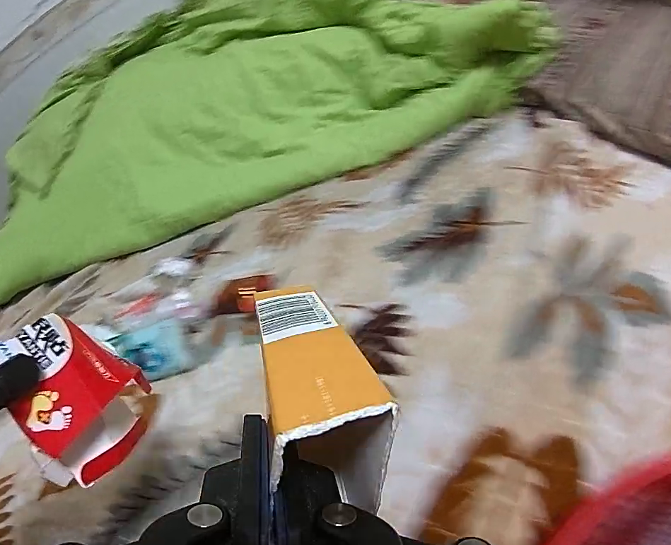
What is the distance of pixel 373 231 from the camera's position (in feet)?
1.637

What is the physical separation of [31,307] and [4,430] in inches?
14.04

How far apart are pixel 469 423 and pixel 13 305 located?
35.94 inches

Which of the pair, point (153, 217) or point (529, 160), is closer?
point (529, 160)

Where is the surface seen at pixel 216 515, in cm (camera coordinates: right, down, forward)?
(-2.1, 4.5, 7.0)

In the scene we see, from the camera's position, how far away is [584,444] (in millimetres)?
225

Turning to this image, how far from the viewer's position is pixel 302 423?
79 mm

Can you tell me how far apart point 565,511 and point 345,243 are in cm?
35.1

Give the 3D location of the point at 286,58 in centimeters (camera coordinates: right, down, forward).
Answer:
(-7.6, -39.8, 73.1)

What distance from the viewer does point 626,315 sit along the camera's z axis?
27.8 centimetres

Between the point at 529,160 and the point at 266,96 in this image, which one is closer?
the point at 529,160

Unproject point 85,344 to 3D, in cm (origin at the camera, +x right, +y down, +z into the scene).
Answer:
(-13.5, 3.8, 20.5)

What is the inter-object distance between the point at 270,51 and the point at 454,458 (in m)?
0.750

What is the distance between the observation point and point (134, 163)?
2.342 feet

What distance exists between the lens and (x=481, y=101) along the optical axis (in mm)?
637

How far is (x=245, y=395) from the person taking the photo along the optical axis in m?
0.351

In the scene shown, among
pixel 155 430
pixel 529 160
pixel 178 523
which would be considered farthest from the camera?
pixel 529 160

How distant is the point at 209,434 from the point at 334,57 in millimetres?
662

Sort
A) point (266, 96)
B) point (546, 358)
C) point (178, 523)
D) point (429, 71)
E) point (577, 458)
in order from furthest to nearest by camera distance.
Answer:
1. point (266, 96)
2. point (429, 71)
3. point (546, 358)
4. point (577, 458)
5. point (178, 523)

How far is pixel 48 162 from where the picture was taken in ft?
2.381

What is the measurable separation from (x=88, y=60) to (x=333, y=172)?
23.27 inches

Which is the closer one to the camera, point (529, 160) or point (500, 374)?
point (500, 374)

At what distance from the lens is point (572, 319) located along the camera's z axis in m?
0.296
